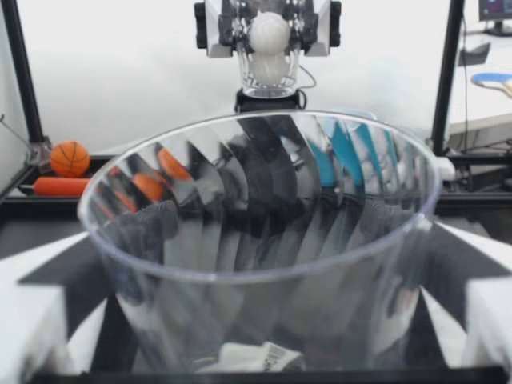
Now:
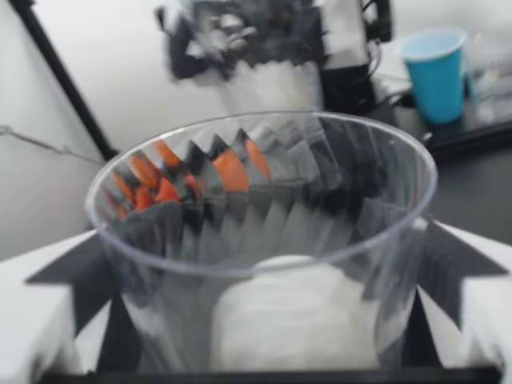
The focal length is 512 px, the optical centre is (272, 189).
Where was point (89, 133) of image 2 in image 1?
[25, 111]
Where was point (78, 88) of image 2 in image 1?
[29, 68]
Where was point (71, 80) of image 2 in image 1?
[25, 58]
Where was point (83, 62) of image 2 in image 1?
[42, 46]
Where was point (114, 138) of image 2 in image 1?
[47, 124]
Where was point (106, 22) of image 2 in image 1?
[76, 18]
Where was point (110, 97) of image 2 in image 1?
[56, 85]
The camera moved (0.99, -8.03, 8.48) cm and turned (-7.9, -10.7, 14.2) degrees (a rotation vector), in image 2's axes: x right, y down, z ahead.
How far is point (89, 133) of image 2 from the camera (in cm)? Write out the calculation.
Match in image 1: (25, 111)
Lens distortion: small
Without the rotation = (25, 111) rotated by (7.9, 10.7, -14.2) degrees = (110, 95)
Disparity in y = 95 - 133 = -38 px
Pixels from centre = 95 - 189 = -94 px
Depth = (focal length * move down - pixels from centre * move ahead) / disparity = (512 * (-8.03) - (-94) * 8.48) / (-38) = (-4111.36 - (-797.12)) / (-38) = -3314.24 / (-38) = 87.2 cm
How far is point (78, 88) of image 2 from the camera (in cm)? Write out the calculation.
Match in image 1: (29, 68)
Lens distortion: small
Without the rotation = (29, 68) rotated by (7.9, 10.7, -14.2) degrees = (102, 53)
Disparity in y = 53 - 88 = -35 px
Pixels from centre = 53 - 189 = -136 px
Depth = (focal length * move down - pixels from centre * move ahead) / disparity = (512 * (-8.03) - (-136) * 8.48) / (-35) = (-4111.36 - (-1153.28)) / (-35) = -2958.08 / (-35) = 84.5 cm
